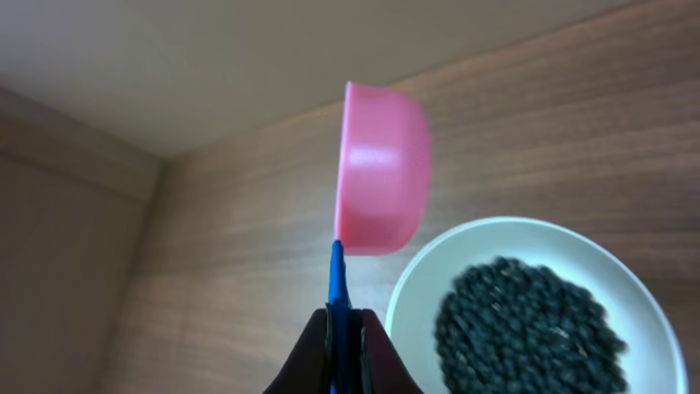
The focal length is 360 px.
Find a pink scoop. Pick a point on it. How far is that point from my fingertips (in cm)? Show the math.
Where the fingertips would meet: pixel (345, 326), depth ≈ 9.5 cm
Pink scoop: pixel (385, 142), depth ≈ 12.7 cm
Forward = object depth − fingertip depth = 12.7 − 9.5 = 3.2 cm
Right of the fingertips ≈ 1.4 cm
Down from the fingertips ≈ -5.4 cm
Distance = √(forward² + right² + down²) = √(3.2² + 1.4² + (-5.4)²) = 6.4 cm
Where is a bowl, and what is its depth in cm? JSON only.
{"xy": [531, 240], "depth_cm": 25.3}
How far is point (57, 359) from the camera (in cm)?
64.8
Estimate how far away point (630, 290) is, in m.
0.207
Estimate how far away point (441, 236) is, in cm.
27.2
